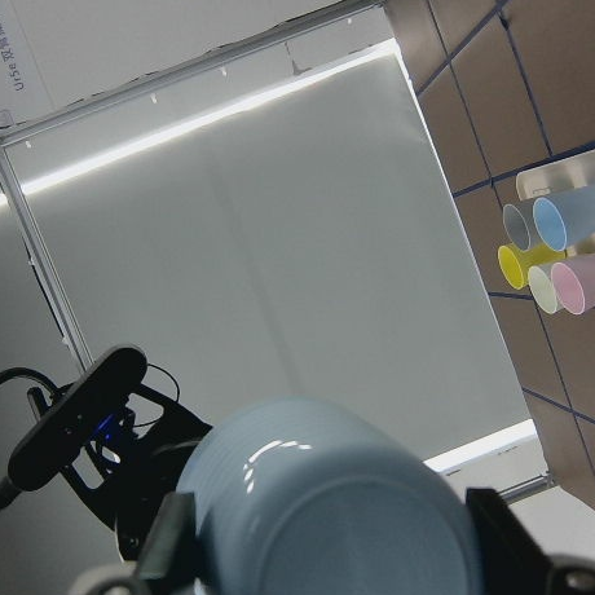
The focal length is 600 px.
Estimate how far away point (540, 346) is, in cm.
120.7
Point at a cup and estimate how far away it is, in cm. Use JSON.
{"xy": [567, 216], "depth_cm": 77.2}
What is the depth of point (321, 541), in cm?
11.7
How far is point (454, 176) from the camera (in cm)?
131.4
